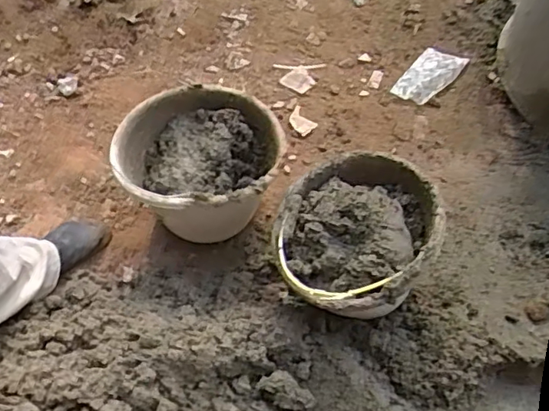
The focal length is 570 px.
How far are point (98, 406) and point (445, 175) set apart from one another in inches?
30.41

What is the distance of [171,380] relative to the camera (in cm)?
85.1

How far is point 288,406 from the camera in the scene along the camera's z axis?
2.840 ft

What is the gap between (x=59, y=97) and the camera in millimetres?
1295

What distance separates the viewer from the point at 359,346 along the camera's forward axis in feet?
2.971

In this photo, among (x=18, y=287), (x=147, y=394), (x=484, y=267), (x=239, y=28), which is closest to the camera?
(x=147, y=394)

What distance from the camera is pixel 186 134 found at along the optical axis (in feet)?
3.397

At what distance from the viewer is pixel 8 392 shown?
794 mm

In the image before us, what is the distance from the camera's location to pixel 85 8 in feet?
4.769

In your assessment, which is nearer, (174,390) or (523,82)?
(174,390)

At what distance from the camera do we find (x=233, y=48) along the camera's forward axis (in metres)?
1.405

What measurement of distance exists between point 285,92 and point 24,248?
0.662m

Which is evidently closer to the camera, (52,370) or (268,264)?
(52,370)

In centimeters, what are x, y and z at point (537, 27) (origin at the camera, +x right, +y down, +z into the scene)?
(57.3, -38.7, 124.6)

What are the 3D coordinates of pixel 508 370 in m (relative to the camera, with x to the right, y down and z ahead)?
(0.372, 0.263, 0.911)

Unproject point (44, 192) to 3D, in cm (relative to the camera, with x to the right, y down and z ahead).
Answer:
(-46.0, -2.7, 114.7)

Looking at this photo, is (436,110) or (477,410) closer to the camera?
(477,410)

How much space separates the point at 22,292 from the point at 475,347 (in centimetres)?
73.1

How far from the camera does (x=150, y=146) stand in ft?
3.420

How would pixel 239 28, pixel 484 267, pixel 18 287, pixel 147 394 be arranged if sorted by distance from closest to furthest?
pixel 147 394
pixel 18 287
pixel 484 267
pixel 239 28

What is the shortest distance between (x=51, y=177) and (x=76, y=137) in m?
0.110

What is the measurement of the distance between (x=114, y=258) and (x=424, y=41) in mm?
928

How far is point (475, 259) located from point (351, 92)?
1.625 ft
